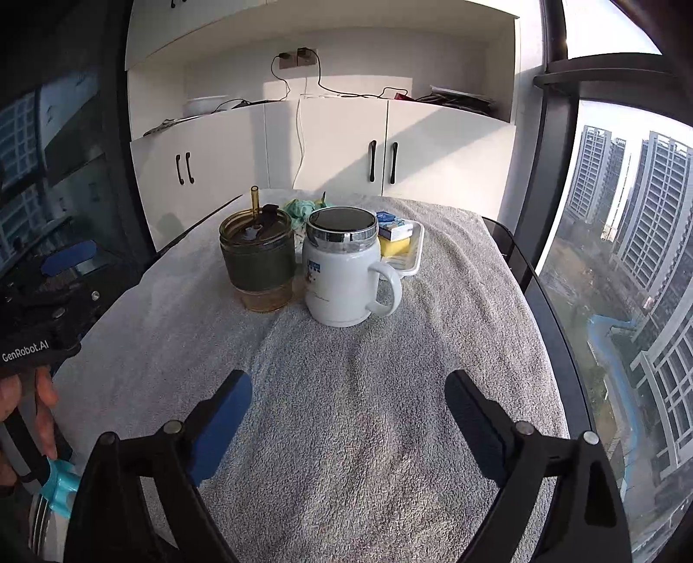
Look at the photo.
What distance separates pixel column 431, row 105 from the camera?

568 mm

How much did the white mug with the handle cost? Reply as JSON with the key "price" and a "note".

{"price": null, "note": "The photo doesn't show what the mug cost, so I can't tell."}

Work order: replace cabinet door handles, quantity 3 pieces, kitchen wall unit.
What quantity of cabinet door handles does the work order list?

3 pieces

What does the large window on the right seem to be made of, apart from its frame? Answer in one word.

Glass

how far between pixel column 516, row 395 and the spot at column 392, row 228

300 mm

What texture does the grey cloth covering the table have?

Fuzzy, like a towel

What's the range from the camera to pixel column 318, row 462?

192 mm

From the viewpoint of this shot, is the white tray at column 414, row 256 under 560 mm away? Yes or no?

yes

